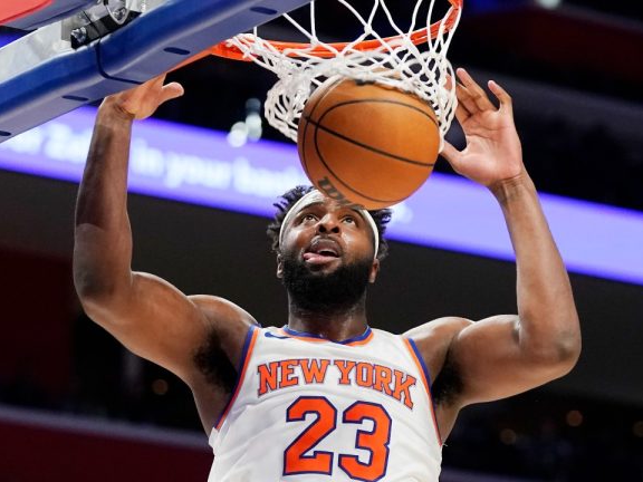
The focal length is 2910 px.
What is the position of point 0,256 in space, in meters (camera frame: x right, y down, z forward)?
(-2.81, 0.13, 25.50)

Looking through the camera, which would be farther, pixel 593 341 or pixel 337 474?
pixel 593 341

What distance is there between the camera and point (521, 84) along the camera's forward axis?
27.1 metres

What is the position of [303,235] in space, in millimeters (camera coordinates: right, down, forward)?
(-50, -14, 7903)

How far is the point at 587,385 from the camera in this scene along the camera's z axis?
32.9m

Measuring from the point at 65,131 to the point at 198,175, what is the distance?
1.54m

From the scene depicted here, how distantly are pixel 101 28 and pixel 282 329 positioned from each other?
1.74 m

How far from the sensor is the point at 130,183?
68.5ft

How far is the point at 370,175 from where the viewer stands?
22.0ft

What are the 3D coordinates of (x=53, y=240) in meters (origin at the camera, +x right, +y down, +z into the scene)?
(-2.31, 0.00, 25.14)

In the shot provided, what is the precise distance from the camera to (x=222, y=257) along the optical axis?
83.4 ft

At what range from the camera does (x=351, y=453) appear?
7.30 meters

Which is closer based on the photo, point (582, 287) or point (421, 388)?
point (421, 388)

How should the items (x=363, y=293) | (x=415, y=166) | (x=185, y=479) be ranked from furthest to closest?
1. (x=185, y=479)
2. (x=363, y=293)
3. (x=415, y=166)

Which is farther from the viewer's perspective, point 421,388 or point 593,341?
point 593,341

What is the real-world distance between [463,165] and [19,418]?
12.9 m

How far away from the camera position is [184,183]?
70.6ft

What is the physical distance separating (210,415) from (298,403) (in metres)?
0.38

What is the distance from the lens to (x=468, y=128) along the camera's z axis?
7.82 meters

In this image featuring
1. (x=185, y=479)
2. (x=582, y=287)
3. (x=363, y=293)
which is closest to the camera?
(x=363, y=293)

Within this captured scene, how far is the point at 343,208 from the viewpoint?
7.94 m

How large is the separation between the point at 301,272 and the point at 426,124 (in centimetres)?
112

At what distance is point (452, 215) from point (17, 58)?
1638cm
